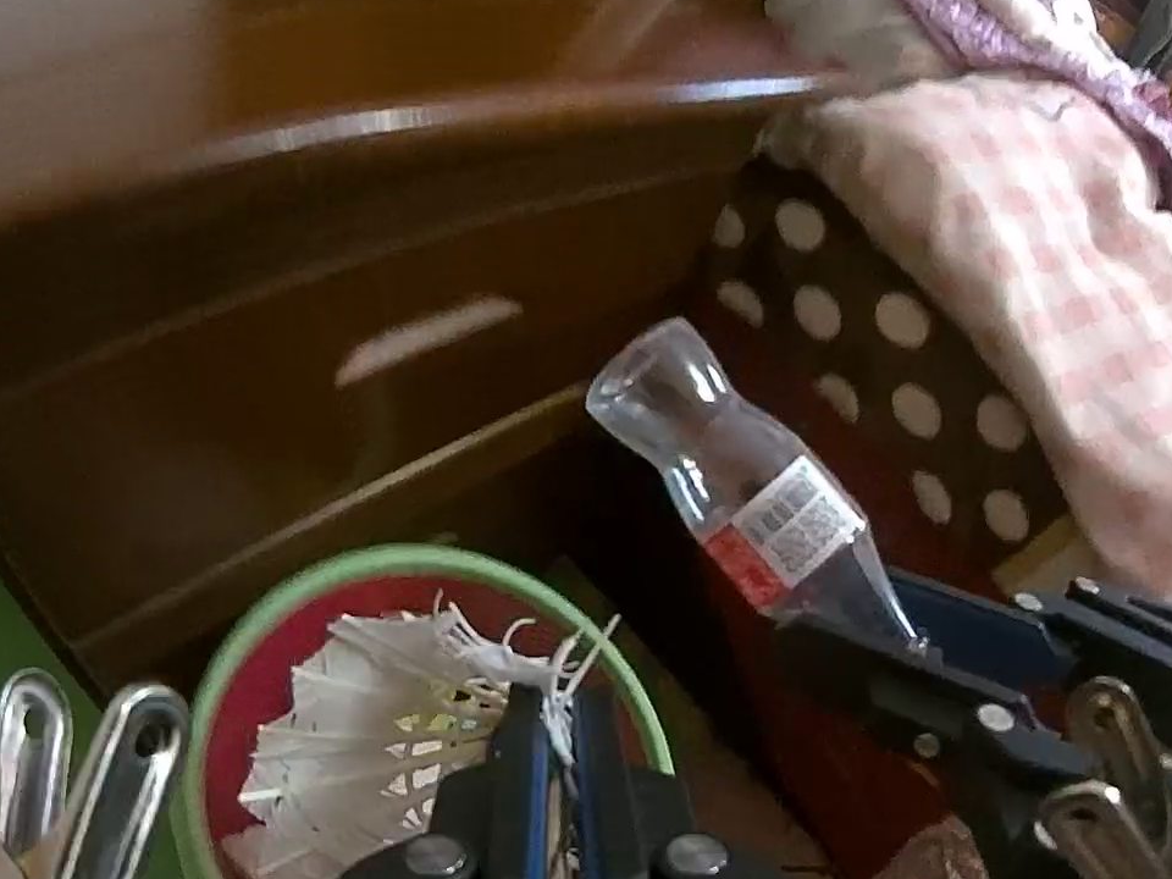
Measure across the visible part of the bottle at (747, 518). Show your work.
Physical size ≈ 2.9 cm
Edges: (708, 552), (817, 460)
Size in the image = √((817 − 708)² + (552 − 460)²) = 143 px
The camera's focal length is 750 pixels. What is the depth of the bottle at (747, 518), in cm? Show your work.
Depth = focal length × physical size / size in the image = 750 × 2.9 / 143 = 15.2 cm
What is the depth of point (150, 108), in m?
0.140
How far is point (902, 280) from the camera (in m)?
0.355
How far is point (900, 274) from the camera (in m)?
0.355
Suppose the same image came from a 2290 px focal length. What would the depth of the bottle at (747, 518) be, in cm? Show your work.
Depth = focal length × physical size / size in the image = 2290 × 2.9 / 143 = 46.4 cm
